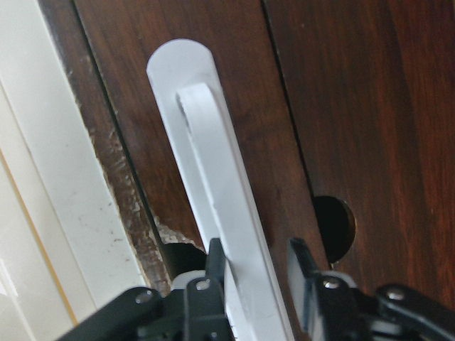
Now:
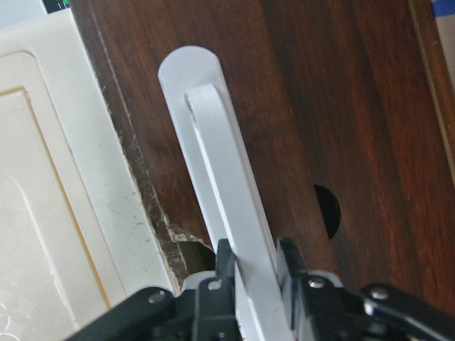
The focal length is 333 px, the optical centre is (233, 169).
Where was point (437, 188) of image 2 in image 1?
out of view
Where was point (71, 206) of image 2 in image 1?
[32, 219]
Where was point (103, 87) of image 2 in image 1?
[69, 72]
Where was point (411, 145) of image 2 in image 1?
[439, 150]
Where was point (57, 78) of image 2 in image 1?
[9, 58]
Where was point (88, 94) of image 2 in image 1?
[50, 80]
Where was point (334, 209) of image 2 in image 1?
[348, 224]
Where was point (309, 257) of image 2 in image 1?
hidden
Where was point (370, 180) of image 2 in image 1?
[390, 190]
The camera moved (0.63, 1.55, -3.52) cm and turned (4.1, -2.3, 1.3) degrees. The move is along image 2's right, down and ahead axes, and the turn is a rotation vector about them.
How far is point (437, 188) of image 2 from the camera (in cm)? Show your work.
In image 1: out of view, so can't triangulate
Depth by eye ≈ 21.5 cm
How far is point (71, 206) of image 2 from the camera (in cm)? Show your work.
In image 1: (32, 219)
Lens distortion: small
Corrected for the turn = (32, 219) rotated by (-4.1, 2.3, -1.3) degrees = (49, 247)
Parallax in y = 247 - 206 = 41 px
Pixels from centre = 247 - 169 = 78 px
Depth = (focal length × move down - pixels from centre × move ahead) / parallax = (333 × 1.55 - 78 × (-3.52)) / 41 = (516.15 - (-274.56)) / 41 = 790.71 / 41 = 19.3 cm
